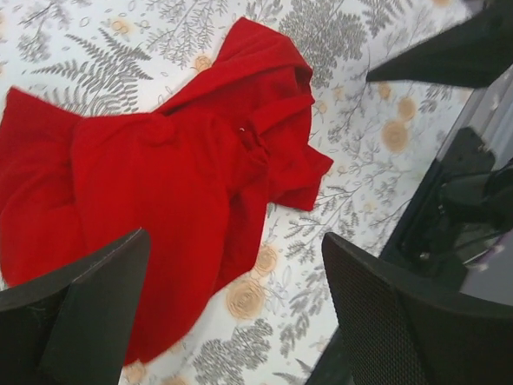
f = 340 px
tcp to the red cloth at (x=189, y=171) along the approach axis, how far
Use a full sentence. Along where the gripper points, the separation between its tips and the red cloth at (x=189, y=171) is 10.3 centimetres.
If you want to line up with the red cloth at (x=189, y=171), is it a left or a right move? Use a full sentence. In this image, the red cloth at (x=189, y=171) sits on the gripper's left.
